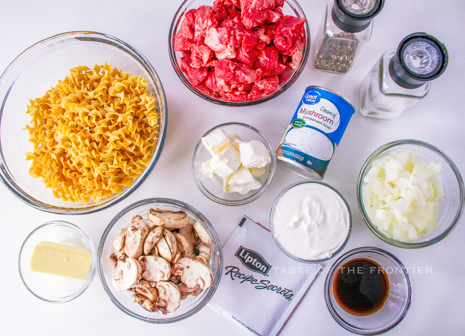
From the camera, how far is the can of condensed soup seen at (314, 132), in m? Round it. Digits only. 0.37
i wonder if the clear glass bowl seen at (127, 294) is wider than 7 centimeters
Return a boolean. true
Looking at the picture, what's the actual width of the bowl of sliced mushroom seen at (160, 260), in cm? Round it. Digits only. 15
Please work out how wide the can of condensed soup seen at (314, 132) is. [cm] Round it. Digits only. 6
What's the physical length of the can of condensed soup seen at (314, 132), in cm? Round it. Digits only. 10
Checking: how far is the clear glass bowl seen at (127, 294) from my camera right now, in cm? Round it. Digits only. 41
